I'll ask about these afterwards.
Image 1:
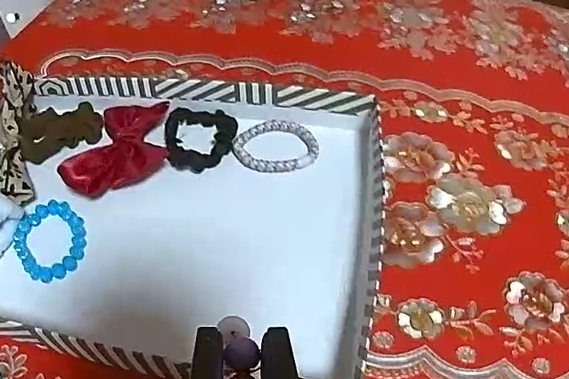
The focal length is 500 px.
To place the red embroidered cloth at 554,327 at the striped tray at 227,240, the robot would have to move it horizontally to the left in the image.
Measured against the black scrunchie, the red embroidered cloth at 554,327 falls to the right in the image.
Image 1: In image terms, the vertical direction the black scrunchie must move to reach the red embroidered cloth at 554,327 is down.
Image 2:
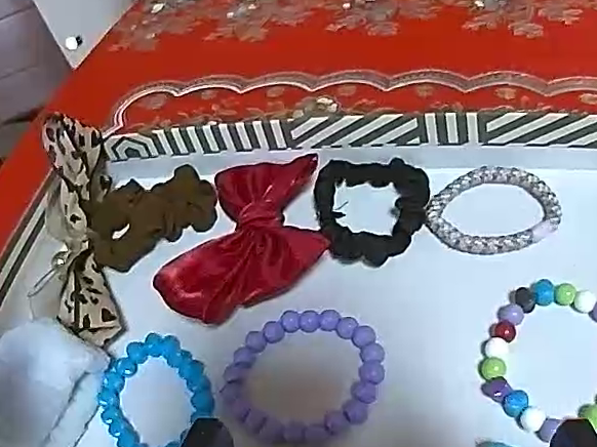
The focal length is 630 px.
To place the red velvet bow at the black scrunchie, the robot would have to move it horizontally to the right in the image.
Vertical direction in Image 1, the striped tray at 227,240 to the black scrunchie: up.
